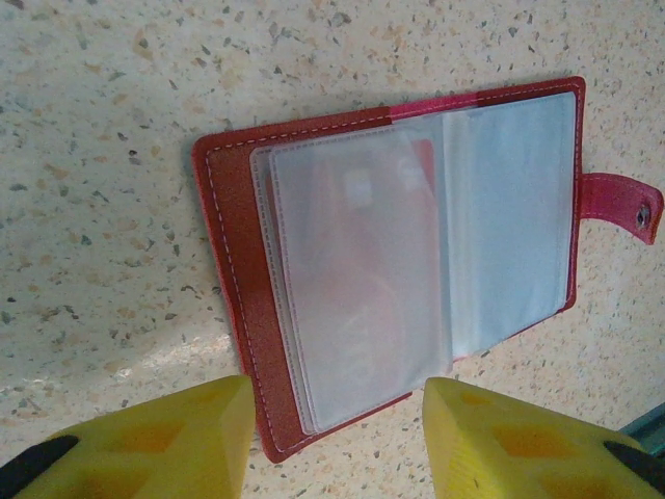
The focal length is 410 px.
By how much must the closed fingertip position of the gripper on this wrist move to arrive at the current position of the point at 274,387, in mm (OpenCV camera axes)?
(-19, 8, 30)

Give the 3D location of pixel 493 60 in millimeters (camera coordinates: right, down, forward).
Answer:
(57, -67, 142)

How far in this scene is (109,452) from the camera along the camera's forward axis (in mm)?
60

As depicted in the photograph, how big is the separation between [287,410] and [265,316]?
34 millimetres

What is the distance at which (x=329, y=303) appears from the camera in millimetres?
121

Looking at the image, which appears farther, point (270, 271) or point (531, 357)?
point (531, 357)

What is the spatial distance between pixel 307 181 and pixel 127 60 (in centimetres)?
5.0

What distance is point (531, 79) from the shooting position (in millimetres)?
154

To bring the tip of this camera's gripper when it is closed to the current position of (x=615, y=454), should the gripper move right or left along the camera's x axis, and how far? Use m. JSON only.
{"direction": "right", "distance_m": 0.040}

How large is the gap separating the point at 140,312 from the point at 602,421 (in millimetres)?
286

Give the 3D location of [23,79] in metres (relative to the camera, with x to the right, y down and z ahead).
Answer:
(-0.064, -0.035, 0.083)

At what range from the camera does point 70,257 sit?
95mm

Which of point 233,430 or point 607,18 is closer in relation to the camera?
point 233,430

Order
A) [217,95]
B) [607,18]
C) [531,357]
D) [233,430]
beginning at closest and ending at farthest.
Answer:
1. [233,430]
2. [217,95]
3. [607,18]
4. [531,357]

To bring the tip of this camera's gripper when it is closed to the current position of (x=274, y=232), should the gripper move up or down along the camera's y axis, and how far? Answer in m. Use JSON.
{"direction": "up", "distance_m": 0.039}

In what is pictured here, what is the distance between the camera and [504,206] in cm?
15.1

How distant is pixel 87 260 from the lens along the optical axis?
0.318 ft

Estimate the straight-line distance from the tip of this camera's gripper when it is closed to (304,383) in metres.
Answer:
0.034

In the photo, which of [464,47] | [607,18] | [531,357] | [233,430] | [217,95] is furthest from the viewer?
[531,357]

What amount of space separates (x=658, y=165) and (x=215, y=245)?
0.237 metres

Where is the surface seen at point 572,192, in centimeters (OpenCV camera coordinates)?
(10.2, -2.4, 17.1)

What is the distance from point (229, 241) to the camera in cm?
10.6

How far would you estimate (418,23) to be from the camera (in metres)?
0.125

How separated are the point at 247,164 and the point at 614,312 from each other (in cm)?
23.1

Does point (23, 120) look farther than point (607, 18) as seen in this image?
No

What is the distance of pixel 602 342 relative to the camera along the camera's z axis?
0.232 meters
